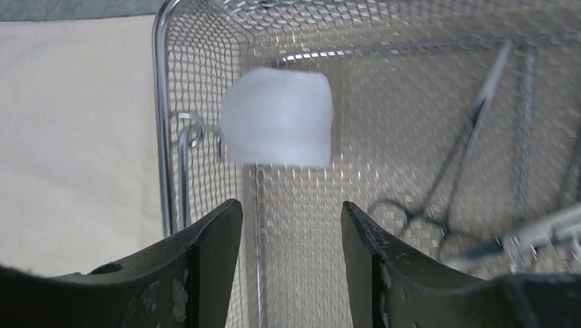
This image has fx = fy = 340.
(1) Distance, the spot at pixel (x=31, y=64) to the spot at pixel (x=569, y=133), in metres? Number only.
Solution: 0.375
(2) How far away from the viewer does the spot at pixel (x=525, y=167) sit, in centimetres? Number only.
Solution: 17.0
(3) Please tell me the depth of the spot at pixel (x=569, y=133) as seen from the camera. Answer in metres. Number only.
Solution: 0.162
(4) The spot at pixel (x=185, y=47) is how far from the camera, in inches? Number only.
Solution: 7.4
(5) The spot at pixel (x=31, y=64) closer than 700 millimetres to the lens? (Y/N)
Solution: Y
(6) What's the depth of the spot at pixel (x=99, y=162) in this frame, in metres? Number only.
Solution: 0.269
